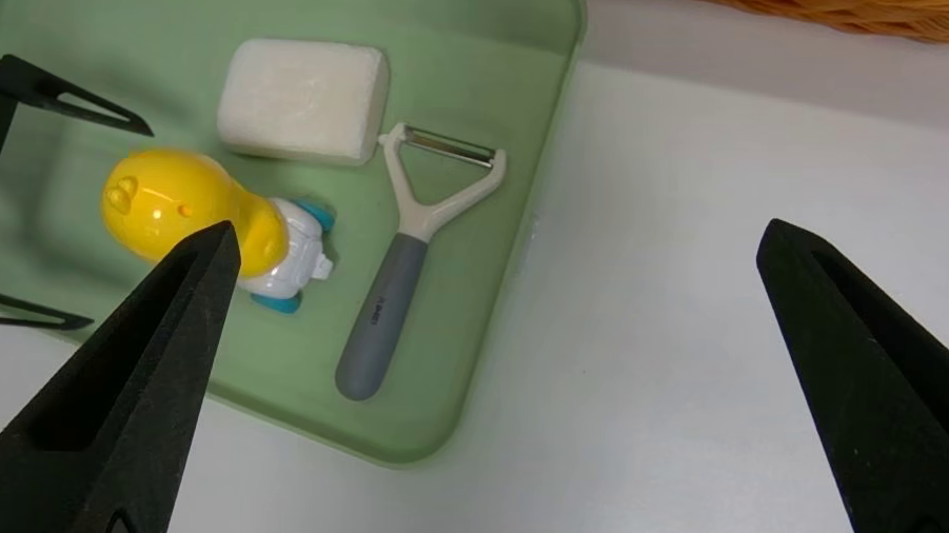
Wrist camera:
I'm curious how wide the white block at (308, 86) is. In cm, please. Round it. 6
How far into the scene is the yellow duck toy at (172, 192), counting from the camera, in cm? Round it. 26
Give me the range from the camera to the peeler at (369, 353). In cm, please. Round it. 33
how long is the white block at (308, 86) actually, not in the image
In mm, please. 87
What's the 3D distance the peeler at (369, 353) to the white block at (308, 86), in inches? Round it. 6
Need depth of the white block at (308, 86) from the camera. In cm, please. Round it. 35
